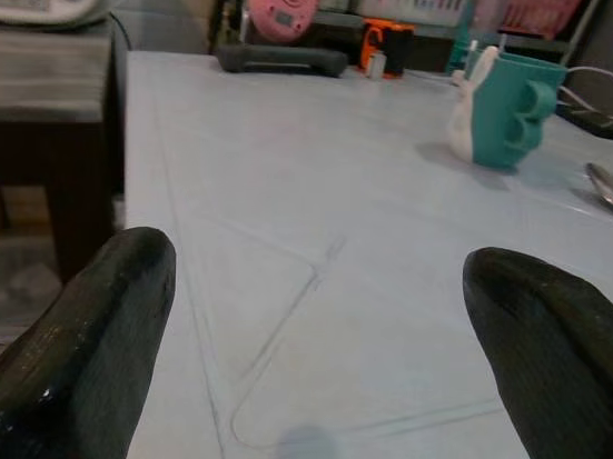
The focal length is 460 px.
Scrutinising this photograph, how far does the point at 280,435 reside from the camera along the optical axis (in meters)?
0.150

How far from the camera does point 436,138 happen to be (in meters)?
0.479

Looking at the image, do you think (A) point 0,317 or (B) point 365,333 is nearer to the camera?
(B) point 365,333

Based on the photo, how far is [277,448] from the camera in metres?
0.145

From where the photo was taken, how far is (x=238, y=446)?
0.143 meters

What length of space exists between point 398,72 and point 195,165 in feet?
1.754

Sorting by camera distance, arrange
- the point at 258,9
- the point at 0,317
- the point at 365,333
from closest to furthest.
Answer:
the point at 365,333
the point at 258,9
the point at 0,317

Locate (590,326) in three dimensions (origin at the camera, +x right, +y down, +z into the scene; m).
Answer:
(0.042, 0.014, 0.068)

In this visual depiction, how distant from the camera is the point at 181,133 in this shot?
0.389 meters

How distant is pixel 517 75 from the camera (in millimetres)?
364

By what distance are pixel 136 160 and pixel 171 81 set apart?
26.1 cm

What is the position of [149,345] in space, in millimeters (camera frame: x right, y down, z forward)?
(-29, 22, 83)

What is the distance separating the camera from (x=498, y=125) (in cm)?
39.0

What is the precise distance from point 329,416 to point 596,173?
0.350 metres

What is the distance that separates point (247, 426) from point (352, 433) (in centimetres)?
3.6

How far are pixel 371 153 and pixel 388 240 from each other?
0.497 ft

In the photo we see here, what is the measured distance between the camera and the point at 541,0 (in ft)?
2.933

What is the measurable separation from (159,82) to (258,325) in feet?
1.428

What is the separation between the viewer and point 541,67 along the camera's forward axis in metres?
0.354

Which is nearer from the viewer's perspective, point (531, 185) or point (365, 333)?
point (365, 333)

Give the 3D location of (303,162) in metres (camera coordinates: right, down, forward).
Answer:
(-0.003, -0.055, 0.368)

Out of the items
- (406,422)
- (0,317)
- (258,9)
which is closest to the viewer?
(406,422)

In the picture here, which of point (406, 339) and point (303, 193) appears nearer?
point (406, 339)
